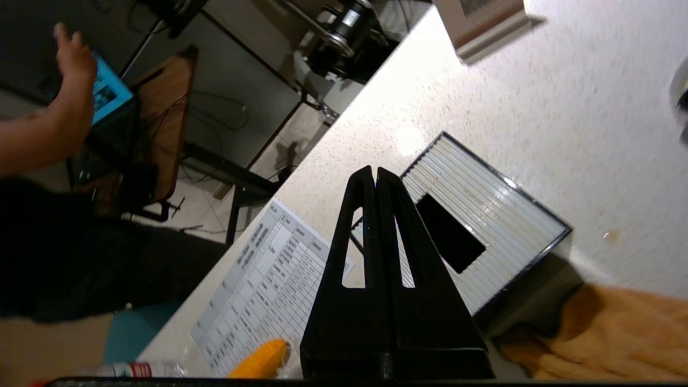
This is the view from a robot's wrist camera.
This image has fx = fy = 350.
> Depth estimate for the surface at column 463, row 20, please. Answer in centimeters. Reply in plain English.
Looking through the camera, the surface at column 463, row 20 is about 46.0 centimetres away.
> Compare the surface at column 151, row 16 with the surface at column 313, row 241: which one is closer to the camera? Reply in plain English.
Weighing the surface at column 151, row 16 against the surface at column 313, row 241 for camera distance, the nearer is the surface at column 313, row 241.
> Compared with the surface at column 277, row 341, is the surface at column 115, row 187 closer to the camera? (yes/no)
No
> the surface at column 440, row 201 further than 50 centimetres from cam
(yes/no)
No
